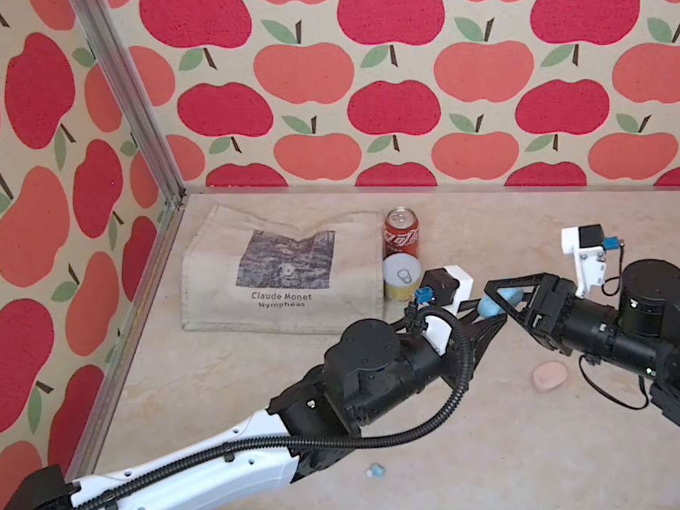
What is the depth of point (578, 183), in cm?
127.9
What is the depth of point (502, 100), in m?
1.12
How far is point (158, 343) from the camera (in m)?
1.01
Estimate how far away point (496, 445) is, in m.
0.88
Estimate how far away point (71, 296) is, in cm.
91.6
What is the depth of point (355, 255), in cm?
105.3
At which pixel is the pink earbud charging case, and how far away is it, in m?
(546, 376), 0.928 m
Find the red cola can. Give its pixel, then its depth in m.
(402, 235), 1.030 m
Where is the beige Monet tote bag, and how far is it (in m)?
(244, 271), 0.993 m
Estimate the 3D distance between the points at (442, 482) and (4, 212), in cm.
72.6
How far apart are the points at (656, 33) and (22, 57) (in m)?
1.02
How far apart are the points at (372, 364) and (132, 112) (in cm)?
85.1
